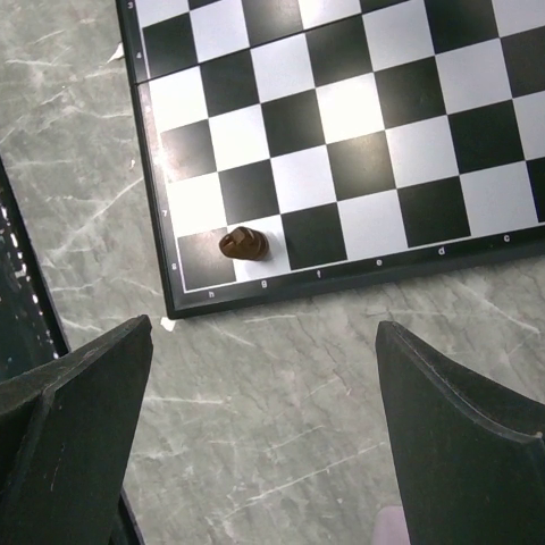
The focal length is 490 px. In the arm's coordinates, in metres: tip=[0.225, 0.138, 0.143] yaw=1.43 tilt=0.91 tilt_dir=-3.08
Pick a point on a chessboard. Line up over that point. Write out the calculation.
Chessboard: pixel (429, 136)
Where the gripper would land: (330, 306)
Gap right in the picture ≈ 0.054 m
Gap up in the picture ≈ 0.088 m
Picture right, in the arm's axes = (cos(yaw), sin(yaw)) = (cos(1.43), sin(1.43)) = (0.140, 0.990)
Picture up, in the arm's axes = (-sin(yaw), cos(yaw)) = (-0.990, 0.140)
Move = gap right × picture right + gap up × picture up = 0.054 × (0.140, 0.990) + 0.088 × (-0.990, 0.140) = (-0.080, 0.066) m
Target = tip + move = (0.225, 0.138) + (-0.080, 0.066) = (0.145, 0.204) m
Length of the move = √((-0.080)² + 0.066²) = 0.104 m
Lined up before the move (within 0.02 m)? 0.104 ≥ 0.02, so no
